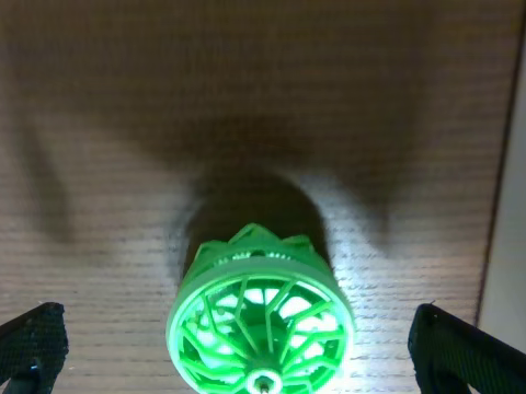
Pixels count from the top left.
how far is the green round toy away from the gripper tips
Give it in centimeters. No need to be exact. Tell me briefly.
The gap is 1 cm.

